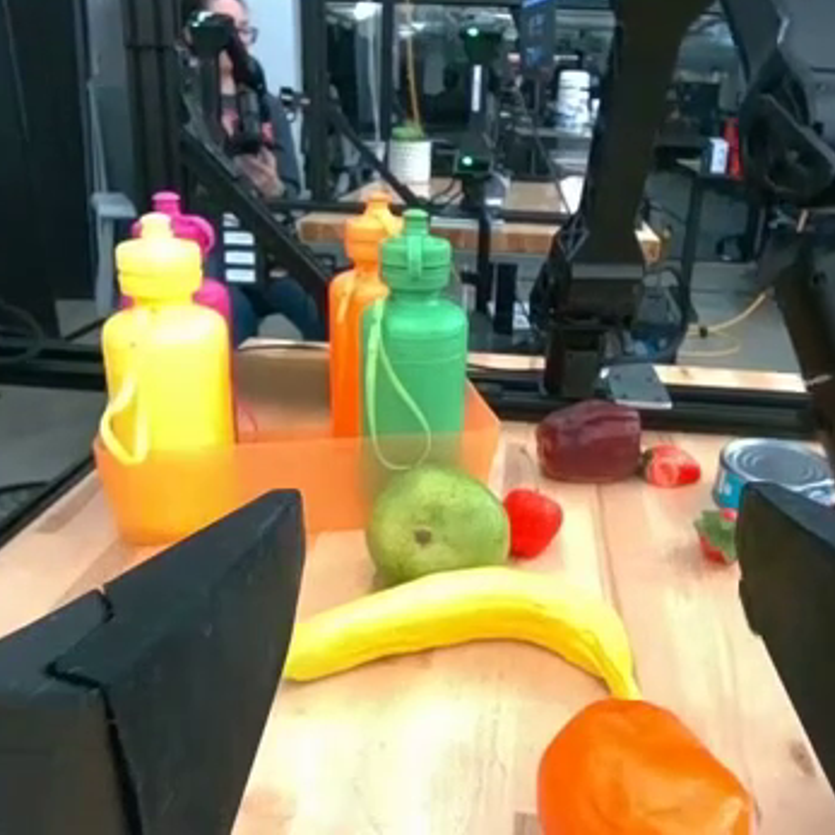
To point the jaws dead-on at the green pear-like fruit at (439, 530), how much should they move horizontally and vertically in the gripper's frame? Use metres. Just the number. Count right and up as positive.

-0.026, -0.161

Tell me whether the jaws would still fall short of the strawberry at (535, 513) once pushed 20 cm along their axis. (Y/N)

Y.

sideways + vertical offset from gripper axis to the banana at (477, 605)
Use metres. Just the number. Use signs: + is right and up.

-0.005, -0.184

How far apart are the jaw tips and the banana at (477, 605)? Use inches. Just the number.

11.9

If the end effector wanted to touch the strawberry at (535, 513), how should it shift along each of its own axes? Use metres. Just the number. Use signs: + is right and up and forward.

0.032, -0.187, 0.337

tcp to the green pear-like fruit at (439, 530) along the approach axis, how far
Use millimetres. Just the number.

273

